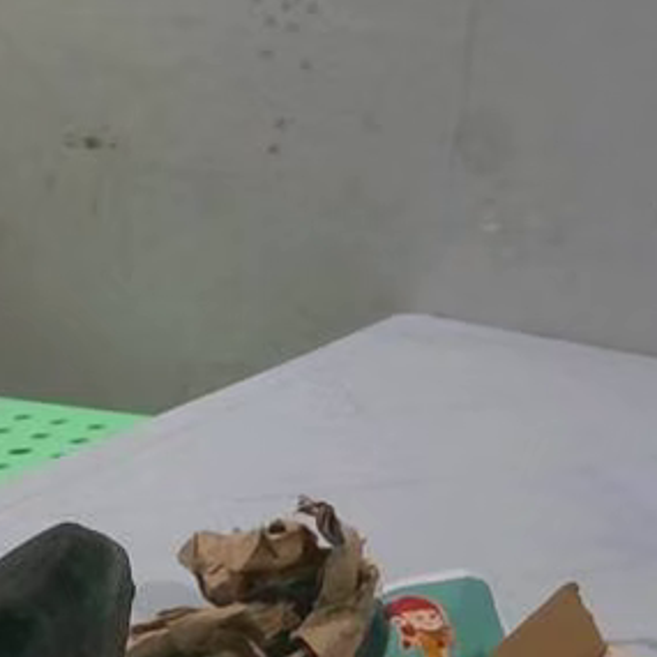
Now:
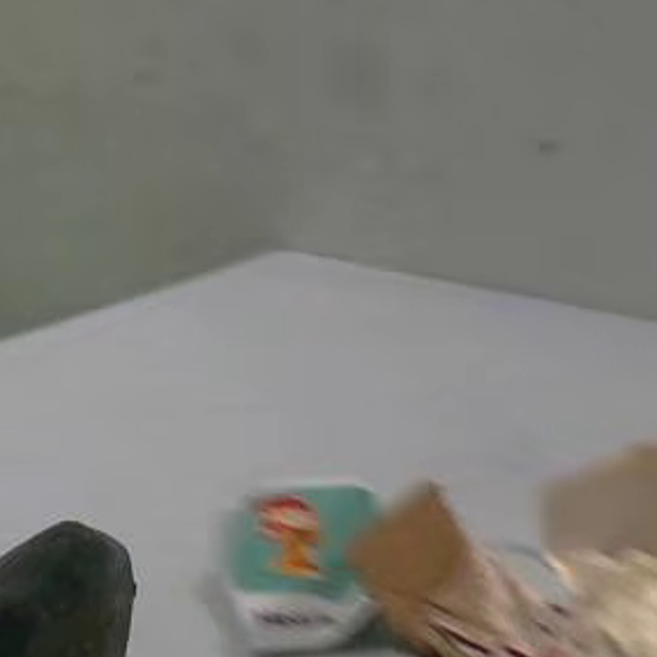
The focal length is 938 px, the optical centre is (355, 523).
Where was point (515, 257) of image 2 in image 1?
[637, 317]
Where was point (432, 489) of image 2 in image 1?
[573, 591]
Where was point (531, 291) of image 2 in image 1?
[654, 351]
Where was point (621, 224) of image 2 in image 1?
out of view
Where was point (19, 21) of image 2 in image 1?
[161, 106]
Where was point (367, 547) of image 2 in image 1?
out of view
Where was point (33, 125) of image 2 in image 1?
[171, 200]
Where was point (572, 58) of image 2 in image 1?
out of view
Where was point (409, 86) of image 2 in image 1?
[531, 153]
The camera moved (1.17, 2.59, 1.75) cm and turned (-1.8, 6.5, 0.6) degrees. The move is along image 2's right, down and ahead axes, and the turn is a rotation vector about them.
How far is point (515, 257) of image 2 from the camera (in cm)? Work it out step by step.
Match in image 1: (637, 317)
Lens distortion: small
Corrected for the turn = (637, 317) rotated by (1.8, -6.5, -0.6) degrees = (524, 290)
Disparity in y = 290 − 257 = 33 px
Pixels from centre = 290 − 523 = -233 px
Depth = (focal length × move down − pixels from centre × move ahead) ÷ disparity = (938 × 2.59 − (-233) × 1.75) ÷ 33 = (2429.42 − (-407.75)) ÷ 33 = 2837.17 ÷ 33 = 86.0 cm
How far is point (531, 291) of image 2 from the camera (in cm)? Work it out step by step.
Match in image 1: (654, 351)
Lens distortion: small
Corrected for the turn = (654, 351) rotated by (1.8, -6.5, -0.6) degrees = (540, 323)
Disparity in y = 323 − 291 = 32 px
Pixels from centre = 323 − 523 = -200 px
Depth = (focal length × move down − pixels from centre × move ahead) ÷ disparity = (938 × 2.59 − (-200) × 1.75) ÷ 32 = (2429.42 − (-350)) ÷ 32 = 2779.42 ÷ 32 = 86.9 cm
